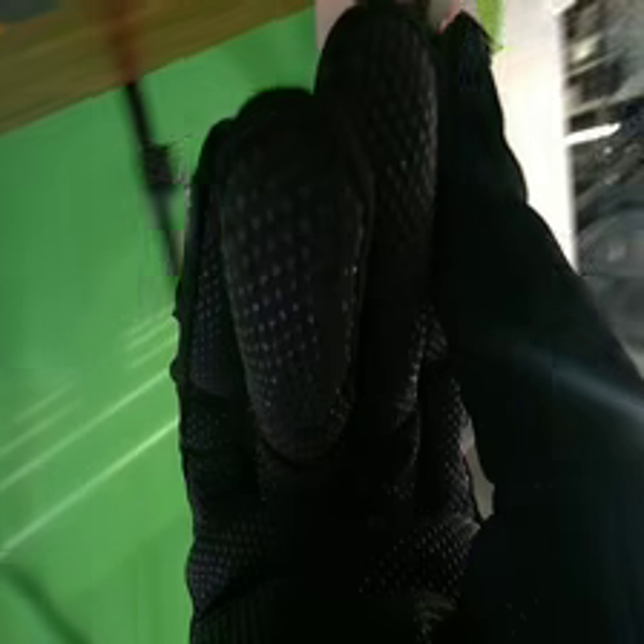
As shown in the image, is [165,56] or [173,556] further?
[173,556]

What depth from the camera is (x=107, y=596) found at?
1.135 meters

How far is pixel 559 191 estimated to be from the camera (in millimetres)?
2786

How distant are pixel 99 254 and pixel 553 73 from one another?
322.9 cm

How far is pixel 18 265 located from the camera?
0.958 metres

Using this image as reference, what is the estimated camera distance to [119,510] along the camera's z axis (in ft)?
3.723

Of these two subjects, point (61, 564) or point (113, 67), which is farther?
point (61, 564)

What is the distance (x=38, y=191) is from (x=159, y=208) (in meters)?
0.925

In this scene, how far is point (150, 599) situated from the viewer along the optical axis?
47.21 inches

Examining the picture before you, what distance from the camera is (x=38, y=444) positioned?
3.336 ft

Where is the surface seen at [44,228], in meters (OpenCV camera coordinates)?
(-0.849, -0.156, 0.974)

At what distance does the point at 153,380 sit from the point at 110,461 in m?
0.206

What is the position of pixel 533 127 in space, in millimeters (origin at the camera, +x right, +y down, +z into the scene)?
(1659, -863, 2570)

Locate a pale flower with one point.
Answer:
[323,21]

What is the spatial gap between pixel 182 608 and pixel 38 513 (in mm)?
510

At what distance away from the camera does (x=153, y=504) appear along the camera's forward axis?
3.888 ft

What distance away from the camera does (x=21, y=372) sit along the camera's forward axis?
98.1cm
